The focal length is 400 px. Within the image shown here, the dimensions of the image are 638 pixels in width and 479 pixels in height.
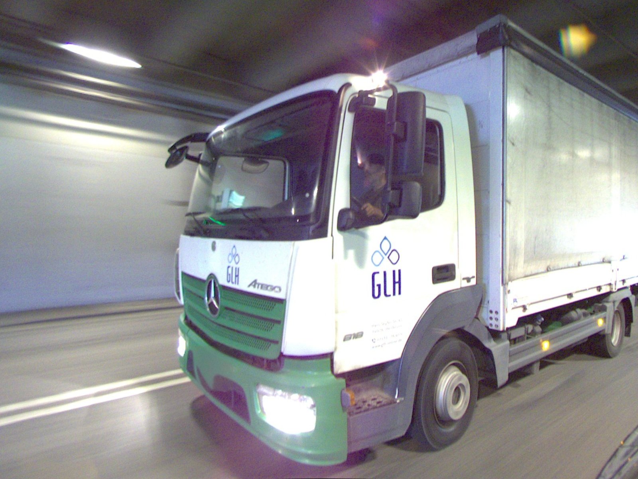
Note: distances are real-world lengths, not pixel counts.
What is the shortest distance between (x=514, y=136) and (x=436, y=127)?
1.22 m

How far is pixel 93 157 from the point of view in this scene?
316 inches

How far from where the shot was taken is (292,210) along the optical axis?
9.01 feet

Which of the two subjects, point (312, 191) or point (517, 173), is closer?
point (517, 173)

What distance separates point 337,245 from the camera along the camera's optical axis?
229cm

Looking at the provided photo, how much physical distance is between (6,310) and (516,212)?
830 centimetres

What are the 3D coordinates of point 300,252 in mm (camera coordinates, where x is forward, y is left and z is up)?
(2543, 120, -83)

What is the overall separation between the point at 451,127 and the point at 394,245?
29.9 inches

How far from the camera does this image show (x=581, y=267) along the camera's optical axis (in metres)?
3.83

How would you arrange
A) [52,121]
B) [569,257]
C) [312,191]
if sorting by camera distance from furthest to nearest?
1. [52,121]
2. [312,191]
3. [569,257]

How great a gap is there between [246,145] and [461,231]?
2.15 m

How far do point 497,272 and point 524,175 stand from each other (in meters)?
0.77

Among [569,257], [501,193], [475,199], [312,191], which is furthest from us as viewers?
[312,191]

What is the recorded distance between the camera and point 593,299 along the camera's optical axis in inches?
192

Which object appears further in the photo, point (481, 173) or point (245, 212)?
point (245, 212)

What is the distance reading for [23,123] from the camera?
733 centimetres

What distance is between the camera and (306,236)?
2.48 metres

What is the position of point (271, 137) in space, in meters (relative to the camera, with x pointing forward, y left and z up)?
(3.42, 0.40, 0.85)

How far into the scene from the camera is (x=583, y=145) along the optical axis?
382 centimetres

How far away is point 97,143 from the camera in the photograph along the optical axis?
8043mm

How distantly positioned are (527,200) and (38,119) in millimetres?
8357

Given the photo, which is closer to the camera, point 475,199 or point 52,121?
point 475,199

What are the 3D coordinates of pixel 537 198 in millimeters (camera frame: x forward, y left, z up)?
(3227, -1806, 322)
